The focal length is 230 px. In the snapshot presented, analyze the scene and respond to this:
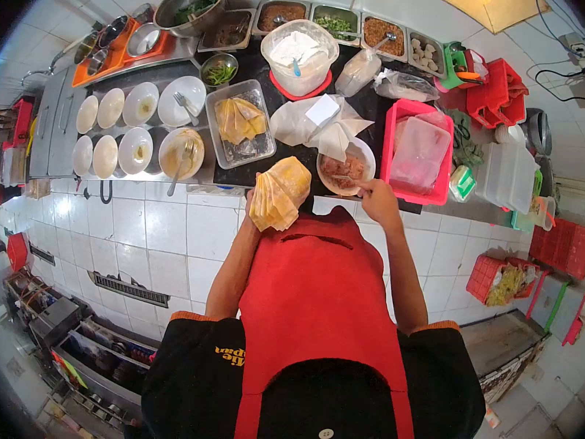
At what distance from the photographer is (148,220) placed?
5.165 feet

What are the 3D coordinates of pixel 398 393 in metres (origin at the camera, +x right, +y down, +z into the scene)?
(0.116, 0.193, 0.174)

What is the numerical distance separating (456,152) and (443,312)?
5.951ft

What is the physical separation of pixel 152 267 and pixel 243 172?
5.119 ft

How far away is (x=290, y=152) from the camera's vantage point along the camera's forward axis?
0.64 meters

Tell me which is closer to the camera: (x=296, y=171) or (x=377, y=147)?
(x=296, y=171)

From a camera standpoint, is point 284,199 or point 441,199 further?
point 441,199

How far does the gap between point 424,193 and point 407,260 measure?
37.5 cm

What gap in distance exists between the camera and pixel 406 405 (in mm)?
156

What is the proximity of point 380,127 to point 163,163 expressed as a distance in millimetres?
699

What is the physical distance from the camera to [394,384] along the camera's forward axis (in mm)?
184

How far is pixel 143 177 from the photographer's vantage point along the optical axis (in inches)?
24.27

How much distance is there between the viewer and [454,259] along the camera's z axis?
1687 millimetres

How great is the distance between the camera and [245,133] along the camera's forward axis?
0.61 m

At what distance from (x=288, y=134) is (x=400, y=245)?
0.43 m

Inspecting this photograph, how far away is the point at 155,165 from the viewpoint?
641mm

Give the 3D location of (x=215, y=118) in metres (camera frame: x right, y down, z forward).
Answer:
(-0.239, -0.308, 0.614)

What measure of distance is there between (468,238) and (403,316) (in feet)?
6.33

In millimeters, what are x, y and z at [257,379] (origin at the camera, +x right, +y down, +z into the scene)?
(-39, 168, 192)

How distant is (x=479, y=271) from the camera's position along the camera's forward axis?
161.8 centimetres
